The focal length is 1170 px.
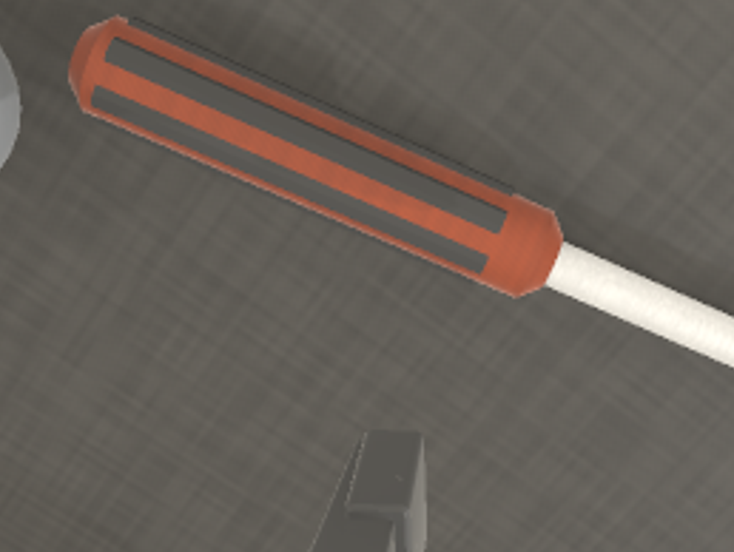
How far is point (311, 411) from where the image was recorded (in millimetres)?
209

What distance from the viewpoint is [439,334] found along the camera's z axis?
7.89 inches

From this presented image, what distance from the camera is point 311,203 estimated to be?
7.15 inches

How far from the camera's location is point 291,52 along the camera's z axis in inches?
7.42

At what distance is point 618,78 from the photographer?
18.2 centimetres

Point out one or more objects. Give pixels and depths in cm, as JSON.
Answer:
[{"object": "screwdriver", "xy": [428, 206], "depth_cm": 17.7}]

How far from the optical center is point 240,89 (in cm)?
17.9

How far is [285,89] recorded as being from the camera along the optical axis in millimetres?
182
